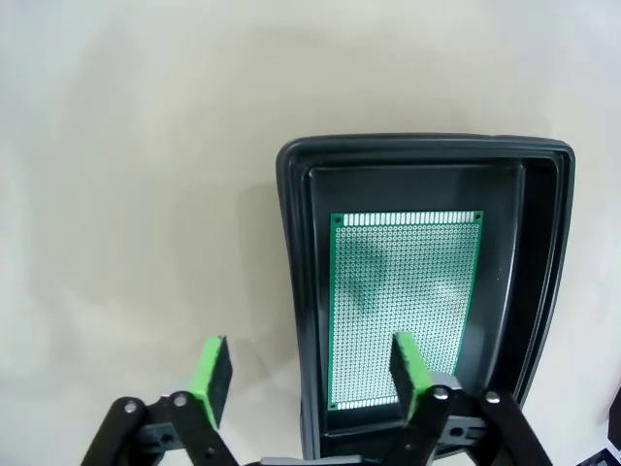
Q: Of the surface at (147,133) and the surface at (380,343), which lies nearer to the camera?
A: Pretty sure it's the surface at (147,133).
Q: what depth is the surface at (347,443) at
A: 19.4 centimetres.
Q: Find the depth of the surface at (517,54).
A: I'd say 14.5 centimetres.
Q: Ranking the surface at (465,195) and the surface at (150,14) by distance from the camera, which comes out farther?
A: The surface at (465,195) sits farther back.
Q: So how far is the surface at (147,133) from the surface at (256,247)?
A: 7.3 centimetres or so.
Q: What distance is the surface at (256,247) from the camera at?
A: 16.2 centimetres, roughly.
